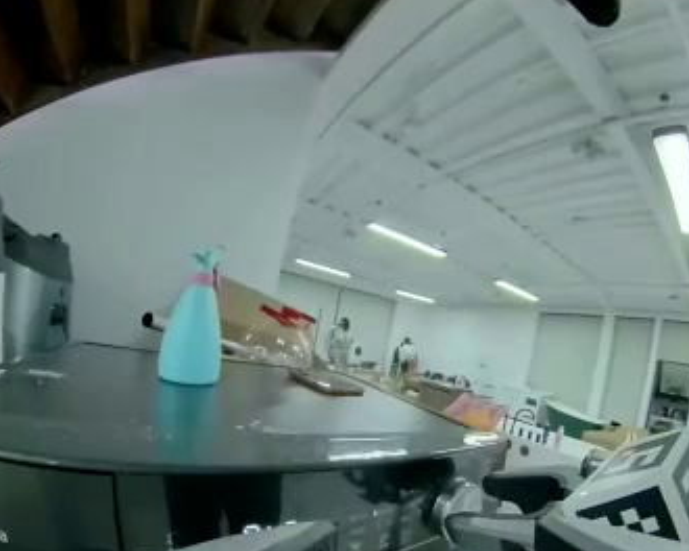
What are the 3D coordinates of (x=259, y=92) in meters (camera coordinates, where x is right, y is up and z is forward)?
(-0.496, 1.008, 1.761)

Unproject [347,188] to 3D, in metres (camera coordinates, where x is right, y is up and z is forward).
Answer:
(0.019, 1.092, 4.124)

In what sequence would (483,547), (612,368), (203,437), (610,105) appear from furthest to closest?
(612,368), (610,105), (203,437), (483,547)

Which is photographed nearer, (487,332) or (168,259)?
(168,259)

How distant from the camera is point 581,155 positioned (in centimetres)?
164.7

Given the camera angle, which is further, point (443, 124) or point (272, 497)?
point (443, 124)

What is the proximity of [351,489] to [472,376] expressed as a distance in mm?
5327

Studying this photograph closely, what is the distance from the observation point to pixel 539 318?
4.752 meters

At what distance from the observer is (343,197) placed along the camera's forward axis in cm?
438.2

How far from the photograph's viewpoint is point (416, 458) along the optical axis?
0.243 m

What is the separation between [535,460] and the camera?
2.243 meters

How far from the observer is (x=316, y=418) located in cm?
33.2

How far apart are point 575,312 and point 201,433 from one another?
5748 mm

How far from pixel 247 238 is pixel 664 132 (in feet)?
7.647

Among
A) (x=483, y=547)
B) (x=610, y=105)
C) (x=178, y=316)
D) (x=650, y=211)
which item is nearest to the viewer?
(x=483, y=547)

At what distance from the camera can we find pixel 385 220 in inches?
184.47

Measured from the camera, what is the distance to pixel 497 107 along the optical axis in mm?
2029

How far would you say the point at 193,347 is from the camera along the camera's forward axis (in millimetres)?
417

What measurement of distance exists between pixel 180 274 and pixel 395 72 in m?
1.806

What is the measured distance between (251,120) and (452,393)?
4.371 metres

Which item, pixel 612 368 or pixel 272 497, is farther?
pixel 612 368

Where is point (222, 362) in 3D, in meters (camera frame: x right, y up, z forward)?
(-0.256, -0.166, 0.642)

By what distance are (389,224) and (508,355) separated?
9.545 ft
